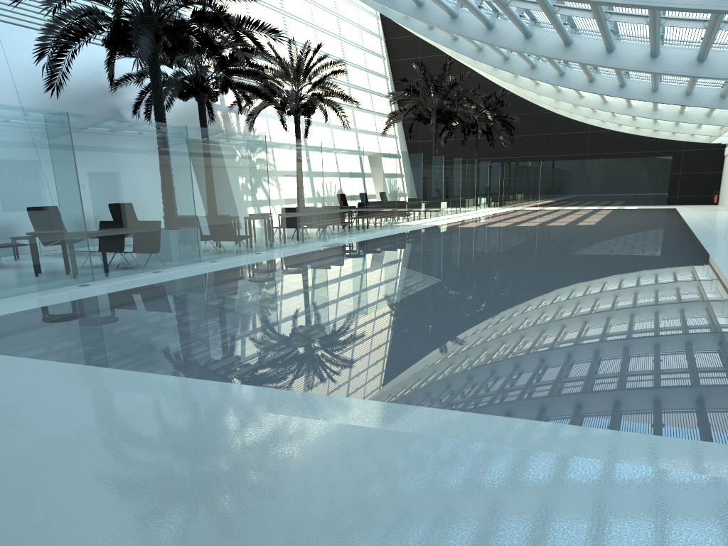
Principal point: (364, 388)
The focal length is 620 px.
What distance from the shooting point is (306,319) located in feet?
23.8

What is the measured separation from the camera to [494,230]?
20.4m

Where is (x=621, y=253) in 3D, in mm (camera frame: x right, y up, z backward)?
(5452, 2854, -13112)

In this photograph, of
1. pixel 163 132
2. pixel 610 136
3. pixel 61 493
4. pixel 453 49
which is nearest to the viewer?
pixel 61 493

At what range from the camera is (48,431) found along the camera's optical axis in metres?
3.88

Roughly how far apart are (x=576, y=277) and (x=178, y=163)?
778cm

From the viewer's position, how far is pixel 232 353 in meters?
5.82

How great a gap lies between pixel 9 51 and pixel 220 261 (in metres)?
9.05

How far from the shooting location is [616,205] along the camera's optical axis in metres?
36.0

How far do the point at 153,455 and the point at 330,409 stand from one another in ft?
4.03

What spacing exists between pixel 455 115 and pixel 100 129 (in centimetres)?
2254

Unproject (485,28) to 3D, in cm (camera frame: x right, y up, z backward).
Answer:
(294, 867, -1495)

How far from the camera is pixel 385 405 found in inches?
170

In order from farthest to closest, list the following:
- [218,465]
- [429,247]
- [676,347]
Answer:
[429,247] → [676,347] → [218,465]

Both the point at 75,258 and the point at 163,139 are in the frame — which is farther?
the point at 163,139

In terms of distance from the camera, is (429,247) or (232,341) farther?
(429,247)

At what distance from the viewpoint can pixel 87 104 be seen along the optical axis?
59.3 ft

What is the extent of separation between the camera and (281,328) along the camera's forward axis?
22.3ft

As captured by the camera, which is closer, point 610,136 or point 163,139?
point 163,139

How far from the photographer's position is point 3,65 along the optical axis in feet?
51.9

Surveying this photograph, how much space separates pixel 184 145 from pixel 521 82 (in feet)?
61.8

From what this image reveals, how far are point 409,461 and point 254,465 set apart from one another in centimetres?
84

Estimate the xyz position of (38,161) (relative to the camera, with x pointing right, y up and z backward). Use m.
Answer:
(-4.90, 3.41, -9.32)
